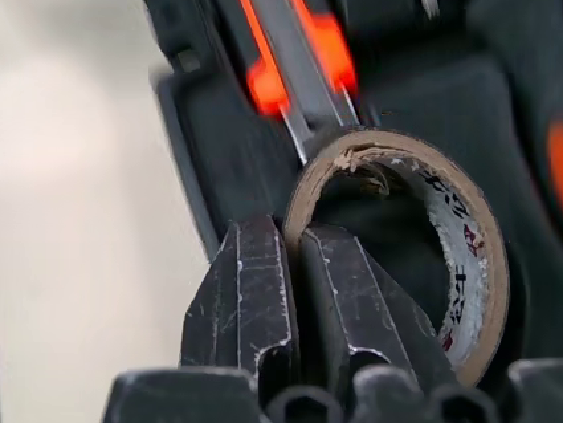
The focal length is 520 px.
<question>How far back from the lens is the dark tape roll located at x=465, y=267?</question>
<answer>11.7cm</answer>
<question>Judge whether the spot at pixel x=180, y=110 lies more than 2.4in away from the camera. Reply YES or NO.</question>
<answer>YES</answer>
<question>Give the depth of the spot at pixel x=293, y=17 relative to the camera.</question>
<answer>13.9cm</answer>
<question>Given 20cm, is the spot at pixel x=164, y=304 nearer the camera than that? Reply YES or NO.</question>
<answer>YES</answer>
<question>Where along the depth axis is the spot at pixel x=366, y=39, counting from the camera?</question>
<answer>14.6cm</answer>
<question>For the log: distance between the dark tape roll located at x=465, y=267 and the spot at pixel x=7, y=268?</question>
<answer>12.5cm</answer>
